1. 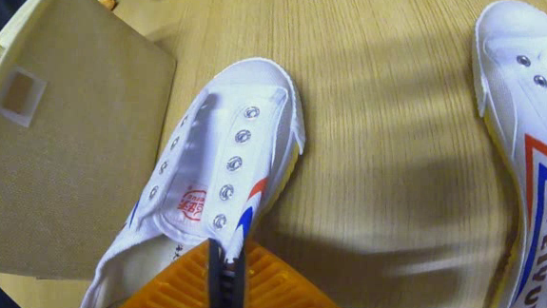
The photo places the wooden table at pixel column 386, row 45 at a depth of 21.6 cm.
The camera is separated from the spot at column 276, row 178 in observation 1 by 16.5 cm.
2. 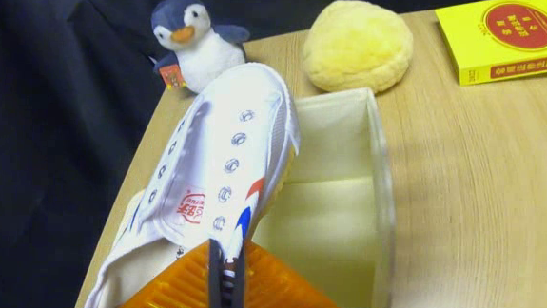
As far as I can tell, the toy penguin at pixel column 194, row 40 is 45.5 cm from the camera.
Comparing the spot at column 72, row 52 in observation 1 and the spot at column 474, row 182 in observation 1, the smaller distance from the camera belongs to the spot at column 474, row 182 in observation 1.
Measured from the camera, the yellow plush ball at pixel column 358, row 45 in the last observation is 37.5 cm away.
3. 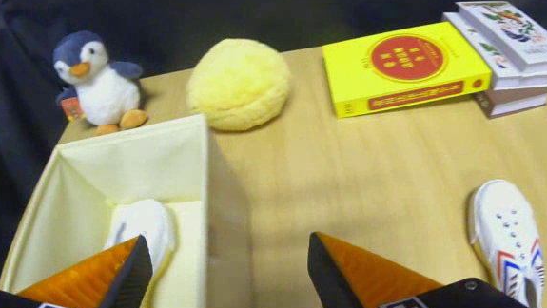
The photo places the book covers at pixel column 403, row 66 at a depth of 45.8 cm.
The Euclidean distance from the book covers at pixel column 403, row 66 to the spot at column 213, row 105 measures 31.2 cm.
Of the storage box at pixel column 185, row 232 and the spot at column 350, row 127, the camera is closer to the storage box at pixel column 185, row 232.
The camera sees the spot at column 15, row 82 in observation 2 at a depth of 58.8 cm.
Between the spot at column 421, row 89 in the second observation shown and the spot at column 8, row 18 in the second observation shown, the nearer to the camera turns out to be the spot at column 421, row 89 in the second observation shown.
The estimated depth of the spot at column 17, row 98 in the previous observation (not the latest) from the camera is 59.8 cm.
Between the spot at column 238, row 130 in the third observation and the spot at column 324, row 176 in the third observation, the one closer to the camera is the spot at column 324, row 176 in the third observation.
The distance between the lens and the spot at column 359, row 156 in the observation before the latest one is 33.2 cm.
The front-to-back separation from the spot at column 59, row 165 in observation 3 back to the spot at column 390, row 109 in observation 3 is 17.1 cm.
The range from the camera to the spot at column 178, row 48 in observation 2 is 46.7 cm.
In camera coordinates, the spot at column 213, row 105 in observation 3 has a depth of 43.5 cm.
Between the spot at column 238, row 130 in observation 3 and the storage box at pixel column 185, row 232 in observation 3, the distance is 21.2 cm.
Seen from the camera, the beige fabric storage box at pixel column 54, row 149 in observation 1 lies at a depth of 17.4 cm.
